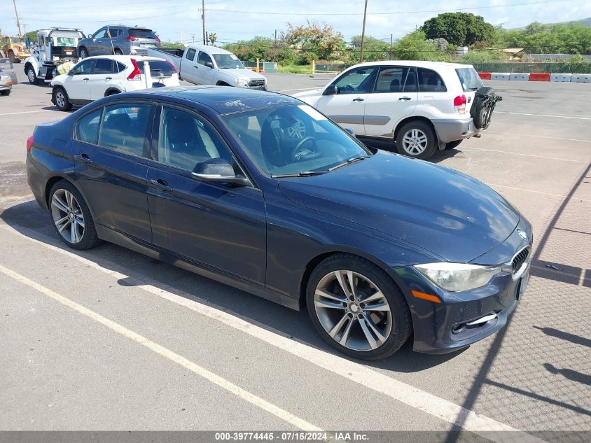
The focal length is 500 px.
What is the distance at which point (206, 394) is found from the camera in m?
3.07

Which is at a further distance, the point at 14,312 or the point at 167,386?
the point at 14,312

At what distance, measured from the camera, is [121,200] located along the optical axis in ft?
14.8

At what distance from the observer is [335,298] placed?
3.42m

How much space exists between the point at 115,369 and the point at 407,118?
7.53 meters

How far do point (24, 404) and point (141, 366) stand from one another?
70 centimetres

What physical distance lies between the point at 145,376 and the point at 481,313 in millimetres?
2179

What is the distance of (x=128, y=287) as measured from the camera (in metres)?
4.44

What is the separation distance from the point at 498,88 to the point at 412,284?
27.8 m

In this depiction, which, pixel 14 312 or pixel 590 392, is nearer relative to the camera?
pixel 590 392

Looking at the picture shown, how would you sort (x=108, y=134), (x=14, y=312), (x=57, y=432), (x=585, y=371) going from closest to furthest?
(x=57, y=432) → (x=585, y=371) → (x=14, y=312) → (x=108, y=134)

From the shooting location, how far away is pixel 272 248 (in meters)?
3.59

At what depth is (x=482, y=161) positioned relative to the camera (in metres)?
9.47

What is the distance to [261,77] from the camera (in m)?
19.6

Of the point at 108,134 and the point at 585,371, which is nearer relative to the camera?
the point at 585,371

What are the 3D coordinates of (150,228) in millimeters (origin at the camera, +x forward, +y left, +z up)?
(4370, 1270, -61)

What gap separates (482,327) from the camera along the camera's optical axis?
3.25 m

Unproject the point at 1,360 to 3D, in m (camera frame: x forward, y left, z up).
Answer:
(3.38, 1.99, -0.94)

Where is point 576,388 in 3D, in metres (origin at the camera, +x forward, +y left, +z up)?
(3.16, -1.77, -1.06)

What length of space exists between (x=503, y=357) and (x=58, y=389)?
294 centimetres

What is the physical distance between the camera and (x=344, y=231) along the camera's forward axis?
3270 millimetres

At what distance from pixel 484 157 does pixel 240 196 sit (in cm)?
738

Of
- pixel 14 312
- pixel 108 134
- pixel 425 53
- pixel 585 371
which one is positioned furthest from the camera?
pixel 425 53
